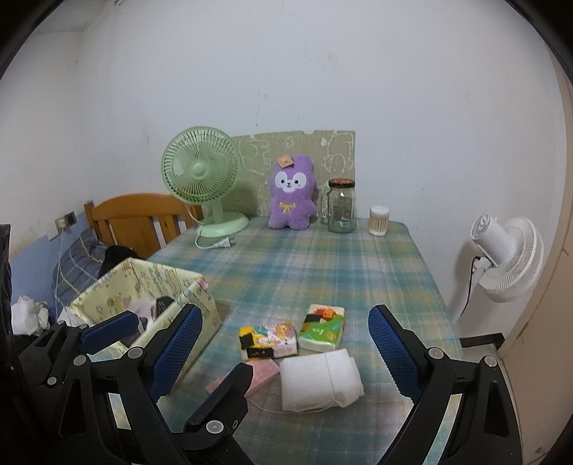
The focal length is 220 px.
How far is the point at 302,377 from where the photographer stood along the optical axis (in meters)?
0.218

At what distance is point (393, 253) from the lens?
479 mm

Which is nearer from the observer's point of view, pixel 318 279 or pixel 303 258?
pixel 318 279

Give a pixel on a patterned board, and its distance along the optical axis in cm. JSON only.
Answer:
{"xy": [333, 154], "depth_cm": 61.1}

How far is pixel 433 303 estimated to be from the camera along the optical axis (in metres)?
0.318

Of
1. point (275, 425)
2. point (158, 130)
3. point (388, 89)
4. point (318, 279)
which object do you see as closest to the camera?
point (275, 425)

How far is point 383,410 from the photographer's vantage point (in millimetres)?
179

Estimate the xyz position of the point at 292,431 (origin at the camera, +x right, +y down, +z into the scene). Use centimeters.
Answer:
(0.8, 19.7, 17.3)

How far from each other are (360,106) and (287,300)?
1.852 feet

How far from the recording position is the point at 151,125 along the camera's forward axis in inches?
26.50

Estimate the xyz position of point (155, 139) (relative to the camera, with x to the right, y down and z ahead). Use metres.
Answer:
(-0.521, -0.429, 0.700)

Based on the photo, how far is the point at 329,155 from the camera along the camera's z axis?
0.616 m

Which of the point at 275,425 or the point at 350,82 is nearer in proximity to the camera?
the point at 275,425

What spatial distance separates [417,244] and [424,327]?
1.564 ft

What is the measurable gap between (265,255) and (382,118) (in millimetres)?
517

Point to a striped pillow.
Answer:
(77, 265)

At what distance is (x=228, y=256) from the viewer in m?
0.523

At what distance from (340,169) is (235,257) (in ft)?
1.321

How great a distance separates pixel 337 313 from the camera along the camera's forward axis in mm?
301

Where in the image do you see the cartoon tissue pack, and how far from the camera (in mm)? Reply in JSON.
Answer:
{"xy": [269, 340], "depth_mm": 264}
